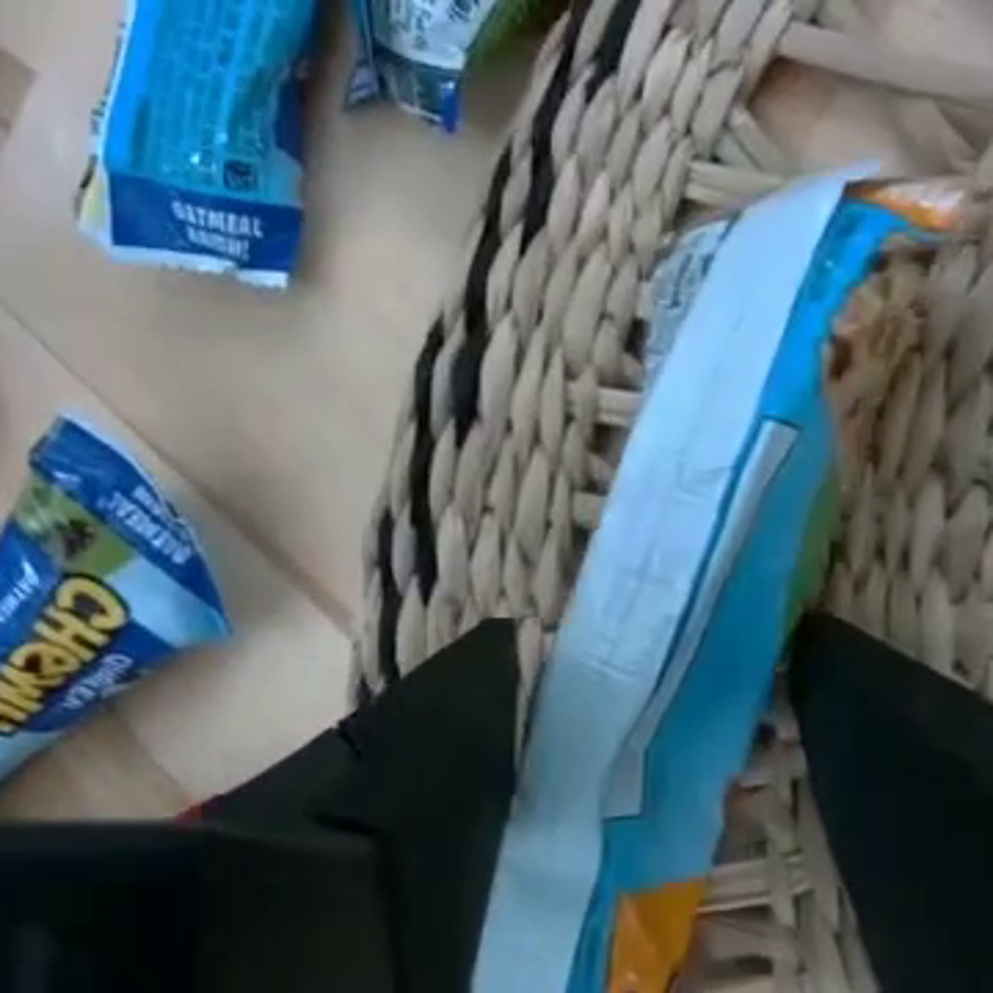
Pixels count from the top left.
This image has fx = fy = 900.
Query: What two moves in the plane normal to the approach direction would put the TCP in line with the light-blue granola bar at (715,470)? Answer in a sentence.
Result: You'd go 0.3cm right and 2.9cm up.
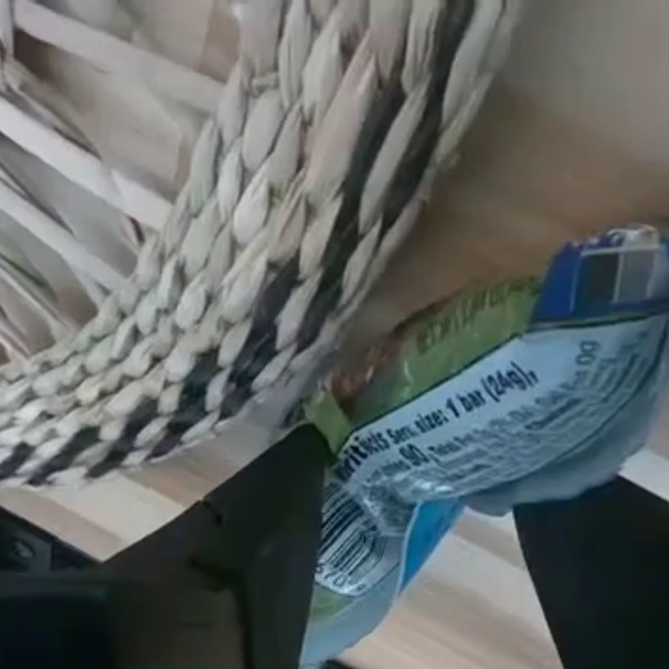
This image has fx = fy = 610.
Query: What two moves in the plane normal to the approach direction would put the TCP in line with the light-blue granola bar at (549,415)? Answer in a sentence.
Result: You'd go 1.3cm right and 2.0cm up.
